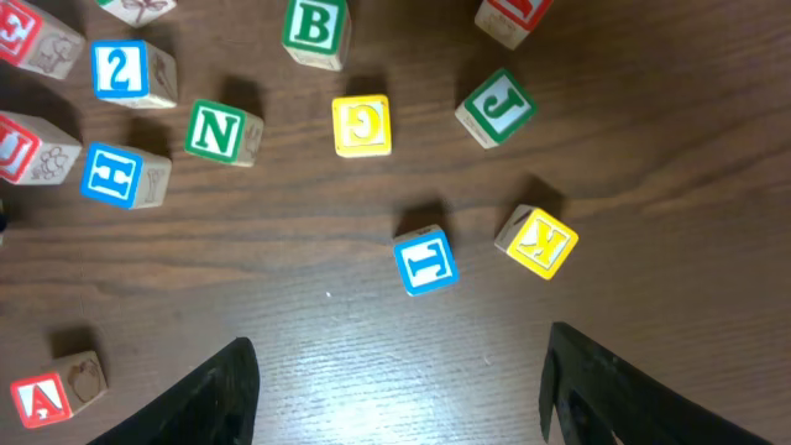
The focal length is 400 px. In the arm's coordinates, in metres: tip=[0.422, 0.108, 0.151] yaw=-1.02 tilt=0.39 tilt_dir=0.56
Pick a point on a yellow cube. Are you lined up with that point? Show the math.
Yellow cube: at (361, 111)
Going straight down, the gripper lands at: (394, 266)
Gap right in the image ≈ -0.017 m
Gap up in the image ≈ 0.088 m
Image right, in the arm's axes = (cos(yaw), sin(yaw)) = (cos(-1.02), sin(-1.02)) = (0.523, -0.852)
Image up, in the arm's axes = (-sin(yaw), cos(yaw)) = (0.852, 0.523)
Move = gap right · image right + gap up · image up = -0.017 · (0.523, -0.852) + 0.088 · (0.852, 0.523) = (0.066, 0.061) m
New position = tip + move = (0.422, 0.108) + (0.066, 0.061) = (0.488, 0.169) m
Length of the move = √(0.066² + 0.061²) = 0.090 m
Lined up (within 0.02 m)? 0.090 ≥ 0.02, so no
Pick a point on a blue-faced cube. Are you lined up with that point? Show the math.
Blue-faced cube: at (422, 247)
Going straight down, the gripper lands at: (394, 266)
Gap right in the image ≈ 0.015 m
Gap up in the image ≈ 0.015 m
Image right, in the arm's axes = (cos(yaw), sin(yaw)) = (cos(-1.02), sin(-1.02)) = (0.523, -0.852)
Image up, in the arm's axes = (-sin(yaw), cos(yaw)) = (0.852, 0.523)
Move = gap right · image right + gap up · image up = 0.015 · (0.523, -0.852) + 0.015 · (0.852, 0.523) = (0.021, -0.005) m
New position = tip + move = (0.422, 0.108) + (0.021, -0.005) = (0.443, 0.103) m
Length of the move = √(0.021² + (-0.005)²) = 0.022 m
Lined up (within 0.02 m)? 0.022 ≥ 0.02, so no
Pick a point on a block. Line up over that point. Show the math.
Block: at (537, 240)
Going straight down, the gripper lands at: (394, 266)
Gap right in the image ≈ 0.078 m
Gap up in the image ≈ 0.019 m
Image right, in the arm's axes = (cos(yaw), sin(yaw)) = (cos(-1.02), sin(-1.02)) = (0.523, -0.852)
Image up, in the arm's axes = (-sin(yaw), cos(yaw)) = (0.852, 0.523)
Move = gap right · image right + gap up · image up = 0.078 · (0.523, -0.852) + 0.019 · (0.852, 0.523) = (0.057, -0.057) m
New position = tip + move = (0.422, 0.108) + (0.057, -0.057) = (0.479, 0.051) m
Length of the move = √(0.057² + (-0.057)²) = 0.081 m
Lined up before moving (within 0.02 m)? 0.081 ≥ 0.02, so no
